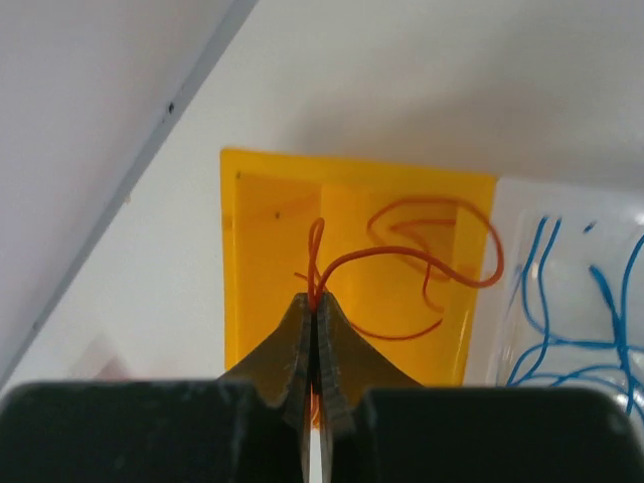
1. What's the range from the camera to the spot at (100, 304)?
43.4 cm
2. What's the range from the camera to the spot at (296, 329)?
10.5 cm
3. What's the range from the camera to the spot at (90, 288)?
43.8 cm
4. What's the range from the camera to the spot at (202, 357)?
36.9 cm
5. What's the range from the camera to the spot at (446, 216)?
22.9 cm
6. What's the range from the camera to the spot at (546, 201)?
20.4 cm
